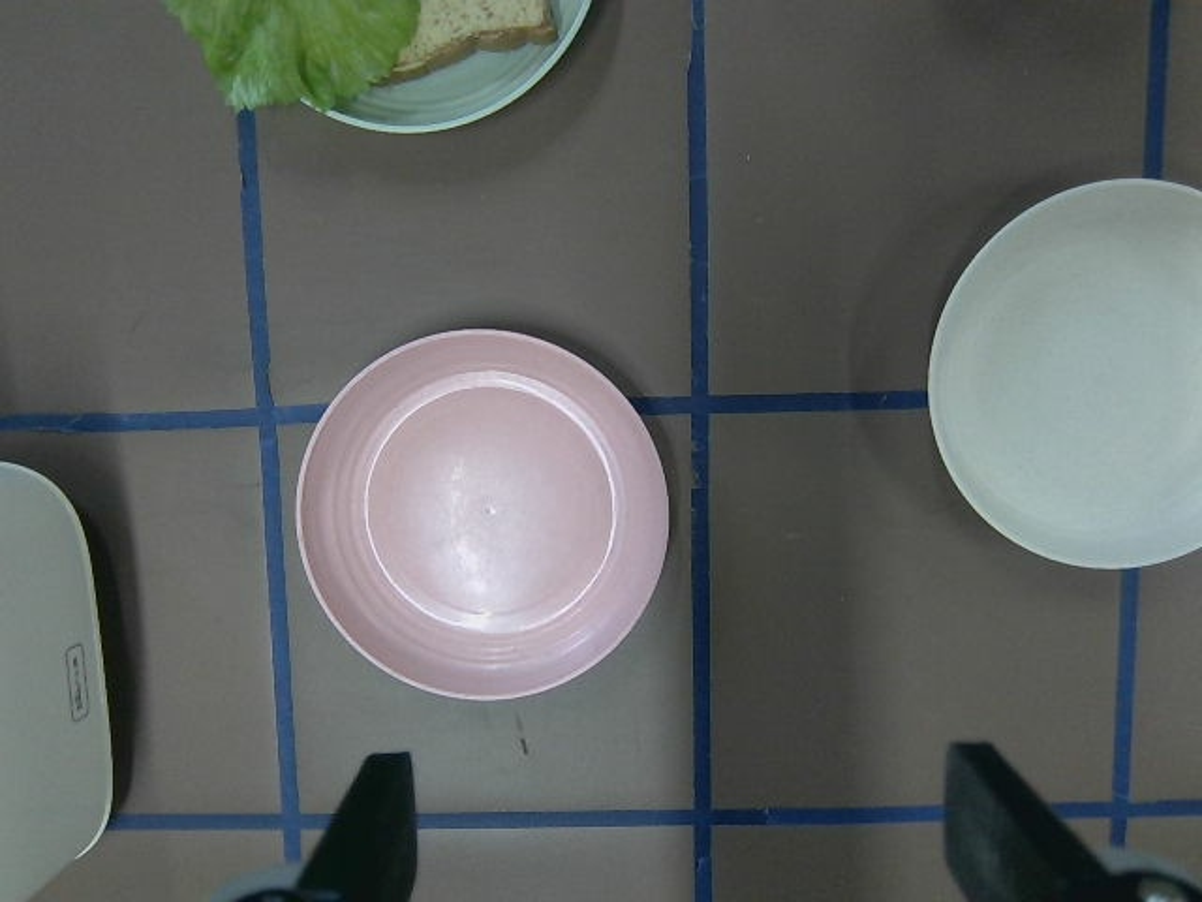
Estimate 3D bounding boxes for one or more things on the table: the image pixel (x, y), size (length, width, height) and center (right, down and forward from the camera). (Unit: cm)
pink plate: [481, 513], [19.7, 19.5, 2.0], [-6.2, 3.6, 48.3] cm

